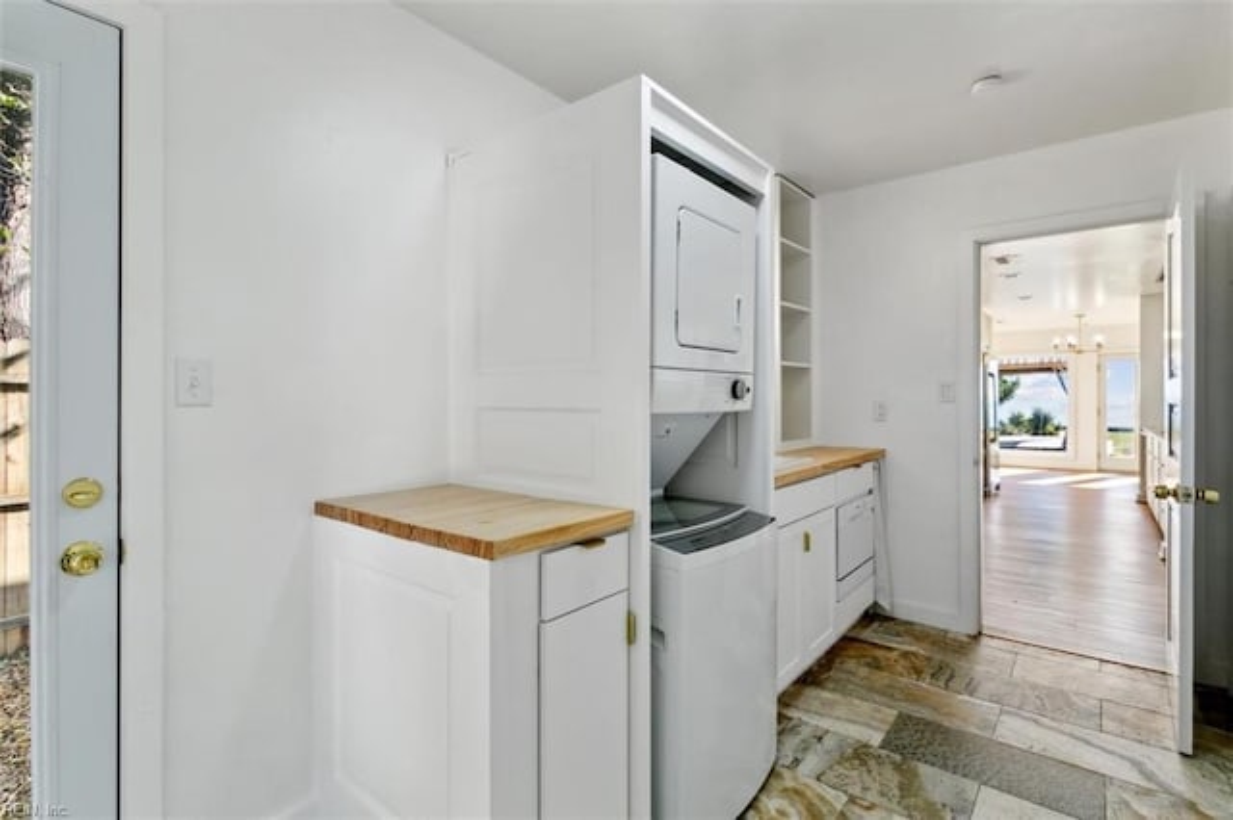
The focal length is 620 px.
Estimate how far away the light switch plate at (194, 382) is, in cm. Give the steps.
Edges: (193, 358), (193, 407)
Real size ~ 11.3 cm
Size in the image = 407 - 358 = 49 px
Depth = focal length * real size / size in the image = 620 * 11.3 / 49 = 143.0 cm
